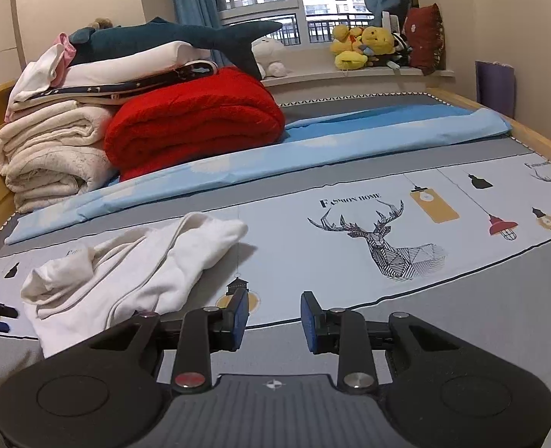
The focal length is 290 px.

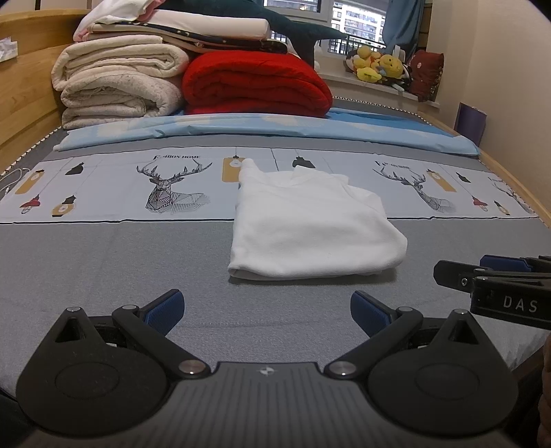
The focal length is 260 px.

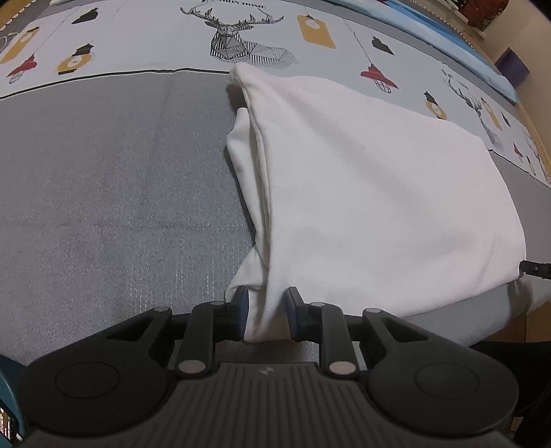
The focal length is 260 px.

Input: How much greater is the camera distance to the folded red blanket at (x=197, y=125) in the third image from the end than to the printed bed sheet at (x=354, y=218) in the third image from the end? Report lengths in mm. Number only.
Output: 298
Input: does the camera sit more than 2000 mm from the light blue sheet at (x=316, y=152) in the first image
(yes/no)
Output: no
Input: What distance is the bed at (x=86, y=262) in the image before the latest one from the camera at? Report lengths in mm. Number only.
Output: 338
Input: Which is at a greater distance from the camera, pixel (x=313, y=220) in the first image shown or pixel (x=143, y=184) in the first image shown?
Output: pixel (x=143, y=184) in the first image shown
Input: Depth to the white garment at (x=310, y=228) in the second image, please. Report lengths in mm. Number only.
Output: 364
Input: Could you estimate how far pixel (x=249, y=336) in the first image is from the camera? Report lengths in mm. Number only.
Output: 352
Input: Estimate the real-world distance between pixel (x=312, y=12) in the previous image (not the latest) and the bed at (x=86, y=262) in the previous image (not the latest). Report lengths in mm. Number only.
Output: 2498
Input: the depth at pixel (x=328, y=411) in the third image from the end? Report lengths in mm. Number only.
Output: 47
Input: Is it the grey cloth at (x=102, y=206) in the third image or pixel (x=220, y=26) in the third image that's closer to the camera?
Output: grey cloth at (x=102, y=206) in the third image
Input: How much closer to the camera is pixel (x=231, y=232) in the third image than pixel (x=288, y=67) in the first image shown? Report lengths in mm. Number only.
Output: 1116
